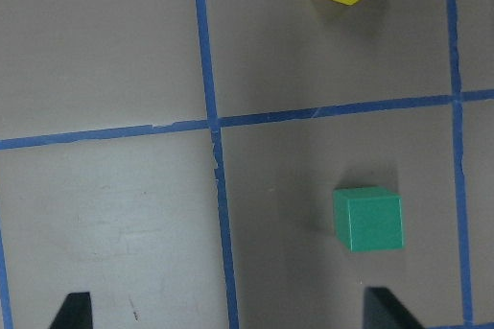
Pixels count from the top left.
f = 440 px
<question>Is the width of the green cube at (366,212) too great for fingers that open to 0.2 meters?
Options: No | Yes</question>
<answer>No</answer>
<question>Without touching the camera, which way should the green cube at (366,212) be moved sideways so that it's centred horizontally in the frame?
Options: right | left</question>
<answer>left</answer>
